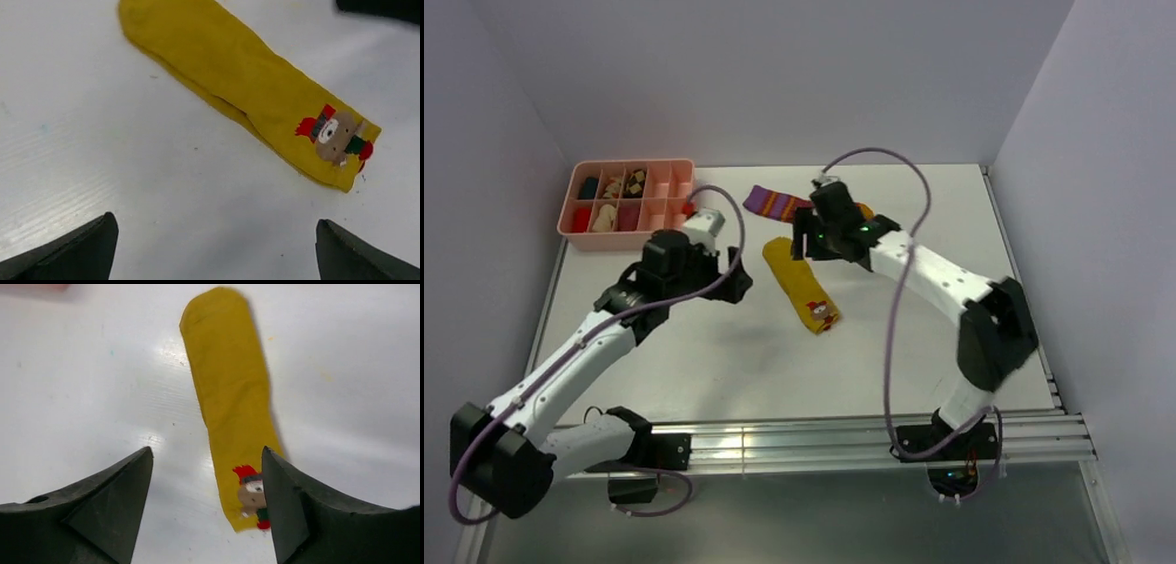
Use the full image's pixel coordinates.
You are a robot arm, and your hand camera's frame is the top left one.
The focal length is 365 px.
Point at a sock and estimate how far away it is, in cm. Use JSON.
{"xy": [240, 83], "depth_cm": 33.7}
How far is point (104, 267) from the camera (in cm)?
13.7
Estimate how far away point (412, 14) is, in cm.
15.8
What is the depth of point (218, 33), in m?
0.34
